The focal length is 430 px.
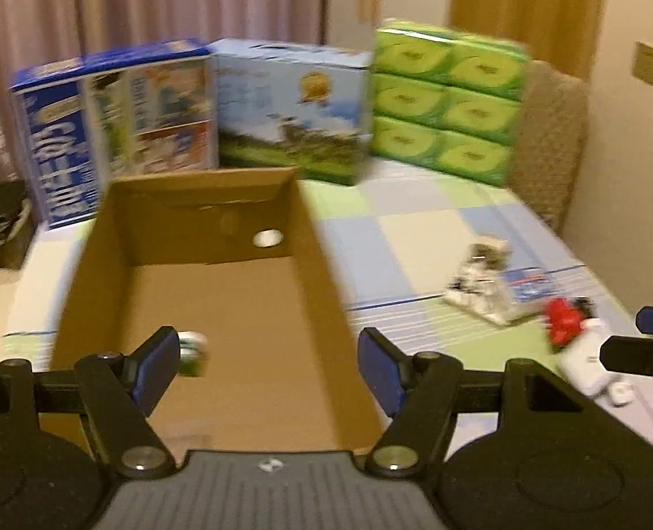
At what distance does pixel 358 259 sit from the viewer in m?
0.556

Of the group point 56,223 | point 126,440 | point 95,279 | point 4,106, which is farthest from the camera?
point 4,106

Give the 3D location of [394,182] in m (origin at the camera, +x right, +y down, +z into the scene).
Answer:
(0.118, -0.140, 0.722)

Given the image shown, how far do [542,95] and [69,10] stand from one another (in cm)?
147.0

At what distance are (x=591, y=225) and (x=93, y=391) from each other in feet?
4.144

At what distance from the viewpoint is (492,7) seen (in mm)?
739

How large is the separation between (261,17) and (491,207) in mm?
1126

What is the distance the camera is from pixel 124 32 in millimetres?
1194

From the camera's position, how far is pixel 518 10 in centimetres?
75.5

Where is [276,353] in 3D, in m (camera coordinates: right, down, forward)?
(-0.049, 0.090, 0.427)

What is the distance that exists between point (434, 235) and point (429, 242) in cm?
2.1

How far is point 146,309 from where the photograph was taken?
17.61 inches

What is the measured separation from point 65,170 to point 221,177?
24.3 cm

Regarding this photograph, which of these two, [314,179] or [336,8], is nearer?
[314,179]

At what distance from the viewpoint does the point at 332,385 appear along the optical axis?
37.0cm

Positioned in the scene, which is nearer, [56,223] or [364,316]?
[364,316]

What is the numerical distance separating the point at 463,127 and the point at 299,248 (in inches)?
16.05

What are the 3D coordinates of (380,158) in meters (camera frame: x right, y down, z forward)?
(0.103, -0.198, 0.784)

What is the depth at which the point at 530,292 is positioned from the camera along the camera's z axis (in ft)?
1.553

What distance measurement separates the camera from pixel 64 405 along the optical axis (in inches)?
3.21

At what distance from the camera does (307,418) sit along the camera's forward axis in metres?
0.372

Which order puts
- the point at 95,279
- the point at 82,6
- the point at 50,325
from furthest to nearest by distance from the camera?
1. the point at 82,6
2. the point at 50,325
3. the point at 95,279

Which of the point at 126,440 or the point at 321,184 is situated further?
the point at 321,184
